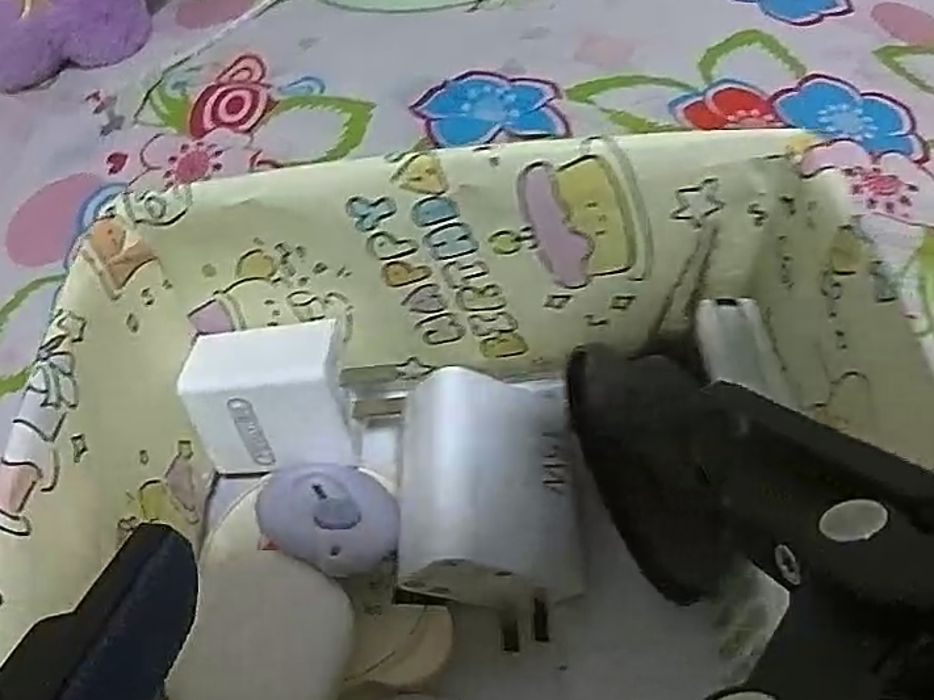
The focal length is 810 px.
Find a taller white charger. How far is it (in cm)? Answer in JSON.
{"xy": [494, 486], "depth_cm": 19.9}
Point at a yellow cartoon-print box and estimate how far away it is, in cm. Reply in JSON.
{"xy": [481, 210], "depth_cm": 21.0}
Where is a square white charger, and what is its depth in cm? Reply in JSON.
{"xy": [264, 401], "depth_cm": 21.5}
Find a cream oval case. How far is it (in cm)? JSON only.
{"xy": [264, 644], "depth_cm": 18.0}
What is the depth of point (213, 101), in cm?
40.5
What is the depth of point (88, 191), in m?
0.366
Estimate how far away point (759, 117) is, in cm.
36.0
